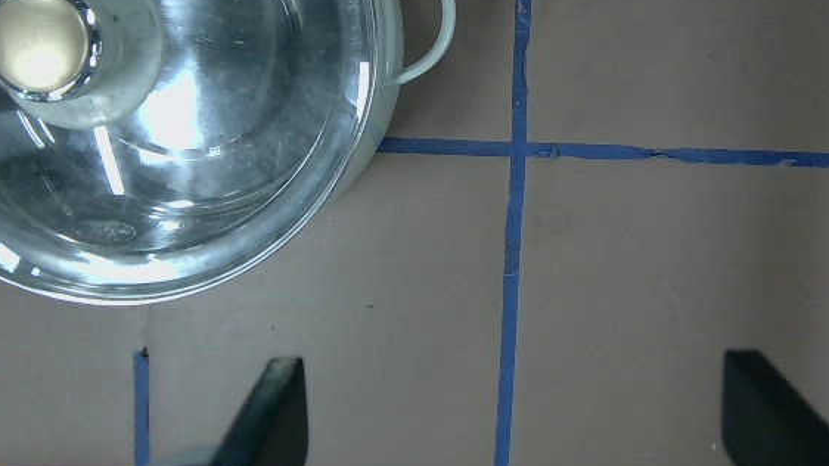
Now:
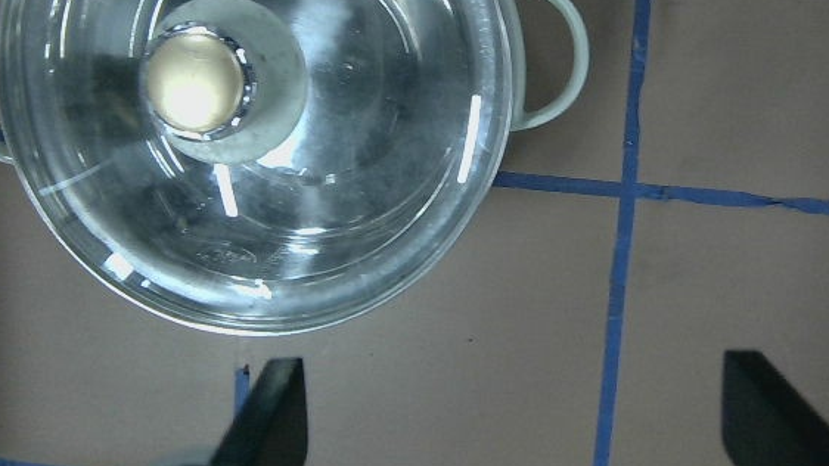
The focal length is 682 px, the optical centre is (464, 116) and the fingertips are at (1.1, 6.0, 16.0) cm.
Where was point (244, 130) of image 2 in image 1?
[97, 91]
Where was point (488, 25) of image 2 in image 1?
out of view
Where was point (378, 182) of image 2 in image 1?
[265, 150]
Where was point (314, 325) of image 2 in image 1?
[191, 289]
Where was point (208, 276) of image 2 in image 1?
[81, 249]
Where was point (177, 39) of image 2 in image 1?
out of view
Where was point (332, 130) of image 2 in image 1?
[214, 101]
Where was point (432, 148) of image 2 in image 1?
[314, 111]
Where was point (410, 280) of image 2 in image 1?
[287, 237]
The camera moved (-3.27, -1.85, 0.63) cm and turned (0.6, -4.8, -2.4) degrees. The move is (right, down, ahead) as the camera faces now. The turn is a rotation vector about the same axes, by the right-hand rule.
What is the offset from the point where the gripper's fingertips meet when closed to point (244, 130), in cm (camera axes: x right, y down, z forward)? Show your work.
Match in image 1: (97, 91)
Lens distortion: small
With the camera's turn undone = (97, 91) rotated by (-0.6, 4.8, 2.4) degrees = (169, 85)
Disparity in x = 169 - 244 = -75 px
Pixels from centre = 169 - 464 = -295 px
Depth = (focal length × move right - pixels from centre × move ahead) / disparity = (682 × (-3.27) - (-295) × 0.63) / (-75) = (-2230.14 - (-185.85)) / (-75) = -2044.29 / (-75) = 27.3 cm
Right of the camera = (x - centre x) × depth / focal length = (244 - 464) × 27.3 / 682 = -8.8 cm
Down from the camera = (y - centre y) × depth / focal length = (130 - 116) × 27.3 / 682 = 0.6 cm
From the fingertips = (right, down, depth) - fingertips = (-8.8, 0.6, 27.3) - (1.1, 6.0, 16.0) = (-9.9, -5.4, 11.3) cm
Is that point where the fingertips would close? no
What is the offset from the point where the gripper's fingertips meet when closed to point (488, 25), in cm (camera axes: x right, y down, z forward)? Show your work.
Match in image 1: out of view, so can't triangulate
Estimated depth ≈ 31.0 cm
Right of the camera = (x - centre x) × depth / focal length = (488 - 464) × 31.0 / 682 = 1.1 cm
Down from the camera = (y - centre y) × depth / focal length = (25 - 116) × 31.0 / 682 = -4.1 cm
From the fingertips = (right, down, depth) - fingertips = (1.1, -4.1, 31.0) - (1.1, 6.0, 16.0) = (0.0, -10.1, 15.0) cm
Is that point where the fingertips would close? no
